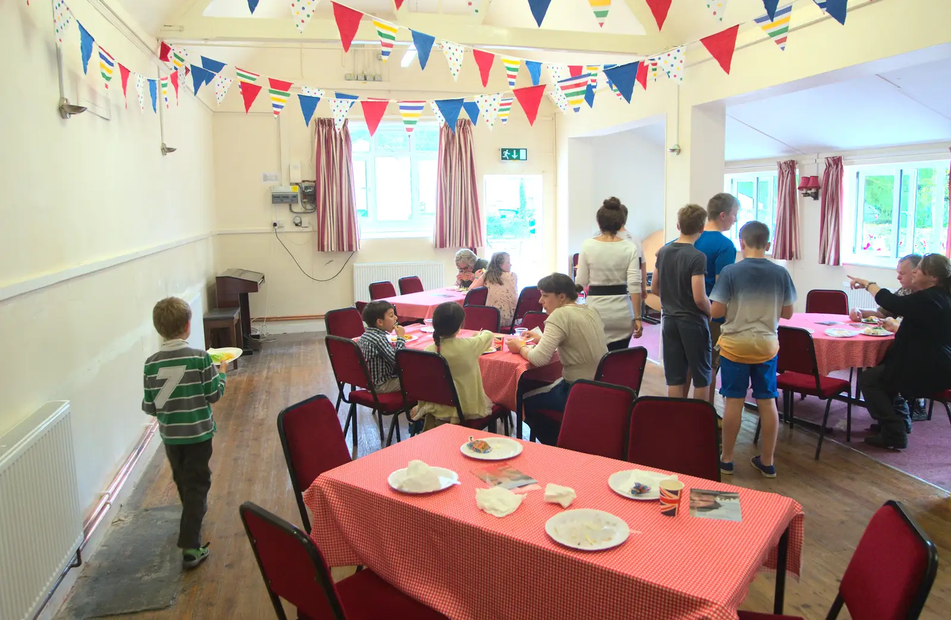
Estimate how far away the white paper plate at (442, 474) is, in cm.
227.5
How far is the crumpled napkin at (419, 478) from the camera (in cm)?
221.9
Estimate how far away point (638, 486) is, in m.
2.23
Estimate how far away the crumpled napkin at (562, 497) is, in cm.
209.6
